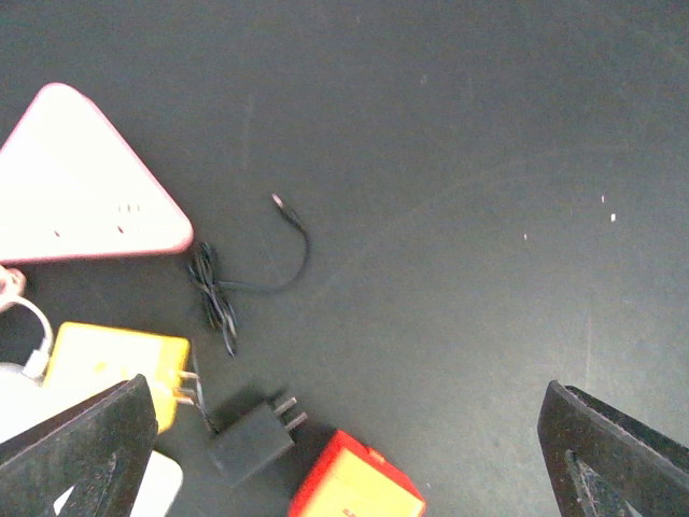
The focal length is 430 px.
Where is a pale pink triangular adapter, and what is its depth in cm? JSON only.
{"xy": [80, 198], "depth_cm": 28.5}
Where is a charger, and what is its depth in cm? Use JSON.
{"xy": [259, 438], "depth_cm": 27.0}
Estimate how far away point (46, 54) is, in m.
0.35
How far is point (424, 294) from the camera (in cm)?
32.5
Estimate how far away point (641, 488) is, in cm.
6.3
